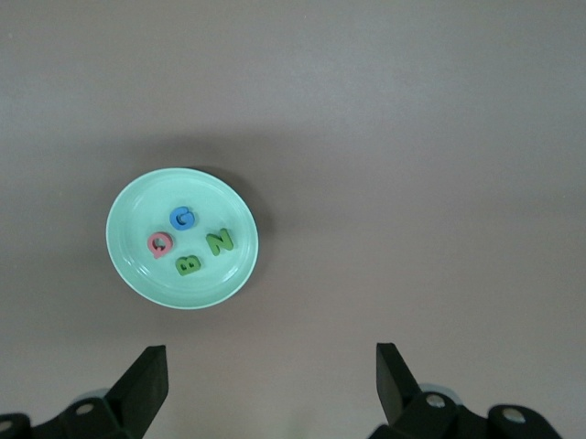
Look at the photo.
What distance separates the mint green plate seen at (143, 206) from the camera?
47.1 cm

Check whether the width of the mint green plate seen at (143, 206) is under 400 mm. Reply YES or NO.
YES

